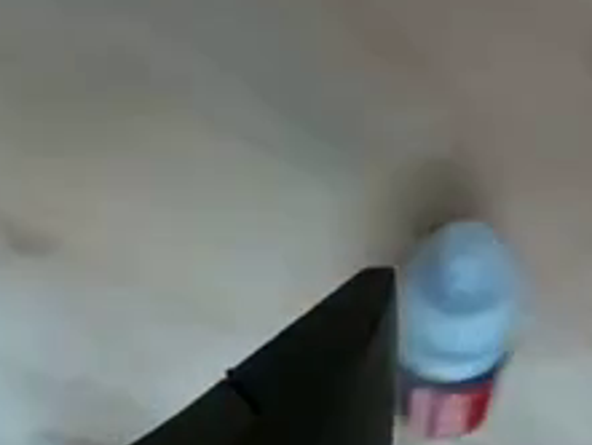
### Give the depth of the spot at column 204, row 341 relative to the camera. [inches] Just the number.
6.6

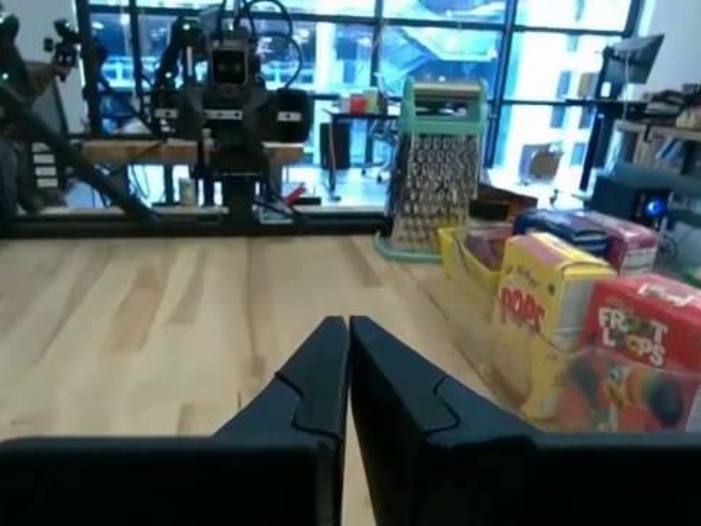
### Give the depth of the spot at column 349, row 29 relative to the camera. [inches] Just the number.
163.3

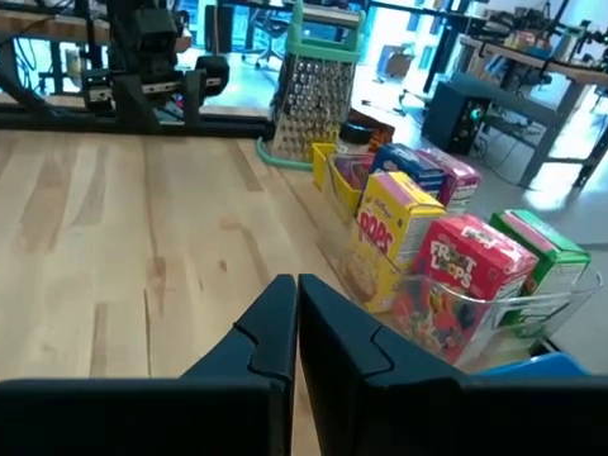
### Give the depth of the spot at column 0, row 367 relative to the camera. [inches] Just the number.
11.4

